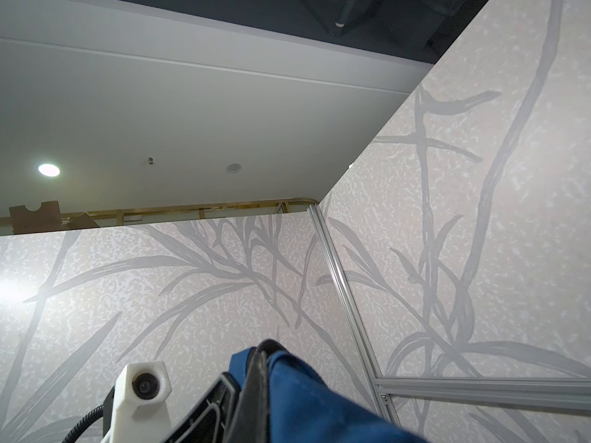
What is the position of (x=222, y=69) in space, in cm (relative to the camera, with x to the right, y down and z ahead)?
(-45.7, -88.2, 150.4)

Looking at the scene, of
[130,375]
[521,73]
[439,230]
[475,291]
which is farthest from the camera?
[439,230]

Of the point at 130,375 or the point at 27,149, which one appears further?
the point at 27,149

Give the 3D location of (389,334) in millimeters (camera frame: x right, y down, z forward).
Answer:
(250, 286, 706)

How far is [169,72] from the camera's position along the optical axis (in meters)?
1.397

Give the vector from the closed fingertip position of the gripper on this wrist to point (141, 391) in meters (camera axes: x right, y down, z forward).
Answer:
(-0.101, 0.066, 0.076)

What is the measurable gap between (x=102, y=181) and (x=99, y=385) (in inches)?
76.04

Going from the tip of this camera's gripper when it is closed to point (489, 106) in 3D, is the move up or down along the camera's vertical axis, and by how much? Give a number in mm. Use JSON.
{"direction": "up", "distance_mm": 240}

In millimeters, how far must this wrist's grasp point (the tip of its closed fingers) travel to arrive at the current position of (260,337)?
640

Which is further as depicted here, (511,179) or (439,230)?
(439,230)

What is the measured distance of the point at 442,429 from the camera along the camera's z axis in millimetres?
598

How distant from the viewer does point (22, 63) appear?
1.085 m

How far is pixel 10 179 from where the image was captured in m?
1.567

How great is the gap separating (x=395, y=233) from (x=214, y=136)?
167.5 cm

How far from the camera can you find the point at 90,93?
1321mm

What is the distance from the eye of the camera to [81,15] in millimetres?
1046

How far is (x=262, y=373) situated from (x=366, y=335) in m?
0.784

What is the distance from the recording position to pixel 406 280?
0.653m

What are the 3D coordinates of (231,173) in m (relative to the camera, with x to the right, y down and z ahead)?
(-0.637, -0.435, 2.379)

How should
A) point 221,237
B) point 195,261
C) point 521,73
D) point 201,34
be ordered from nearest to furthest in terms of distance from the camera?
1. point 521,73
2. point 195,261
3. point 221,237
4. point 201,34

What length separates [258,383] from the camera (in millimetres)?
74

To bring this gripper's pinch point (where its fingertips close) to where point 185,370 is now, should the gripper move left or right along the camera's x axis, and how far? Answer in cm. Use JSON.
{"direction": "left", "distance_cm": 25.4}

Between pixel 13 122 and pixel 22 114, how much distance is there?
89mm

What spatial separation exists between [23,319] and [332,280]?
32.08 inches

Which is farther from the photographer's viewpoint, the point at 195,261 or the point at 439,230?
the point at 195,261

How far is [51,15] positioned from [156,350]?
1459 mm

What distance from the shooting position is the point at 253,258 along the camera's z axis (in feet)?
2.538
